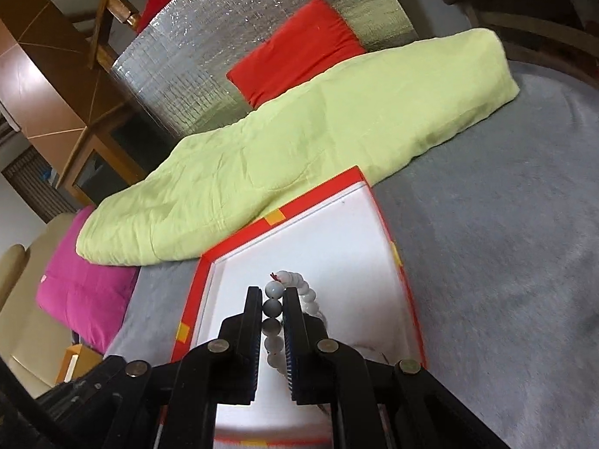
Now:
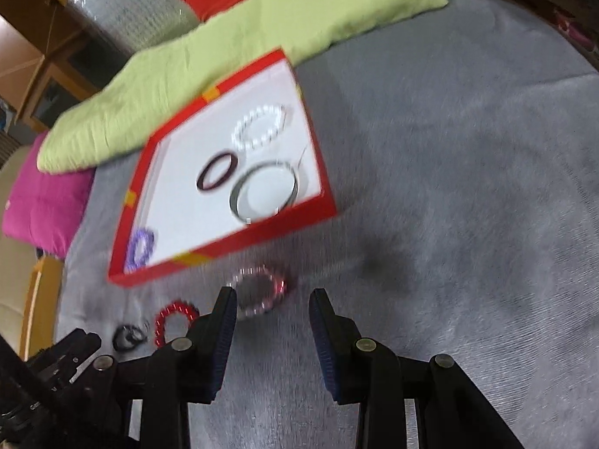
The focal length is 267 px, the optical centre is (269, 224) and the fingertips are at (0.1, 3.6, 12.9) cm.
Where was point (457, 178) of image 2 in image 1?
[553, 363]
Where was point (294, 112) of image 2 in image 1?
[382, 263]
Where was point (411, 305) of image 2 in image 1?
out of view
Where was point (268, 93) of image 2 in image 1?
[344, 224]
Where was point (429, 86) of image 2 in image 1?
[529, 231]
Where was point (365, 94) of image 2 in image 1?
[465, 246]
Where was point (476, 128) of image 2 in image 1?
[575, 289]
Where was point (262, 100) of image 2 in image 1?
[338, 232]
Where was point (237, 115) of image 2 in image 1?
[306, 244]
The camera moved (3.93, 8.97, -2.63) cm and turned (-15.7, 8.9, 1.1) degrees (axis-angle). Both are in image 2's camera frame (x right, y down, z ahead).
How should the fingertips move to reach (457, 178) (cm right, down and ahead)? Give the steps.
Match in image 1: (553, 363)
Lens distortion: too large to triangulate
Depth ≈ 14.5 cm
Right of the camera ≈ 12.7 cm
Down from the camera ≈ -3.1 cm
From the fingertips = (right, down, depth) - fingertips = (12.7, -3.1, 14.5) - (0.1, 3.6, 12.9) = (12.6, -6.7, 1.6) cm
Between the fingers? no
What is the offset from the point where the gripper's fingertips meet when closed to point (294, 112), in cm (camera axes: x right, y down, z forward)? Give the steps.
Match in image 1: (382, 263)
Lens distortion: too large to triangulate
Depth ≈ 25.7 cm
Right of the camera ≈ 2.6 cm
Down from the camera ≈ -11.5 cm
From the fingertips = (right, down, depth) - fingertips = (2.6, -11.5, 25.7) - (0.1, 3.6, 12.9) = (2.5, -15.1, 12.8) cm
Between the fingers? no
